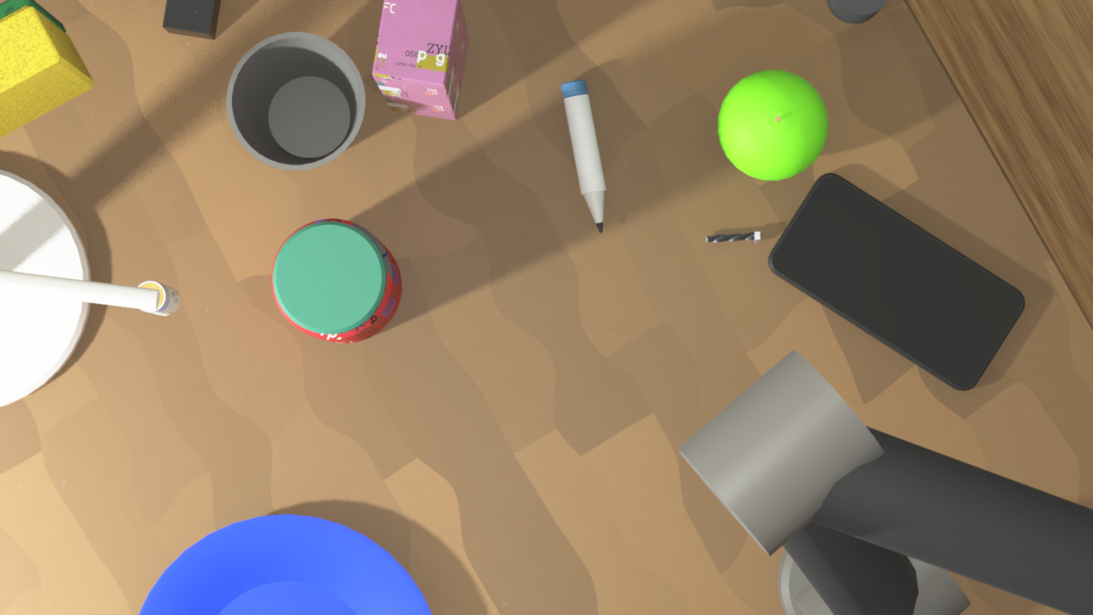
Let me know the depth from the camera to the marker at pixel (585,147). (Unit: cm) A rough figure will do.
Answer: 163
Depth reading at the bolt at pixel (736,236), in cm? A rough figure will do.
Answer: 164
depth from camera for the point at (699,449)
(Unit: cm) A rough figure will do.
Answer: 124
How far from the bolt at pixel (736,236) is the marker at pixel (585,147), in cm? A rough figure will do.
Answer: 10
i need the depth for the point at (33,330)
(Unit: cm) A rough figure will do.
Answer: 163
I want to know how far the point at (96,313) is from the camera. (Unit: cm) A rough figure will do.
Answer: 164
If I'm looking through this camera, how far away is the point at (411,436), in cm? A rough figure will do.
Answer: 164
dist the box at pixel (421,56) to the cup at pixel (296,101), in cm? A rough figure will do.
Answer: 20
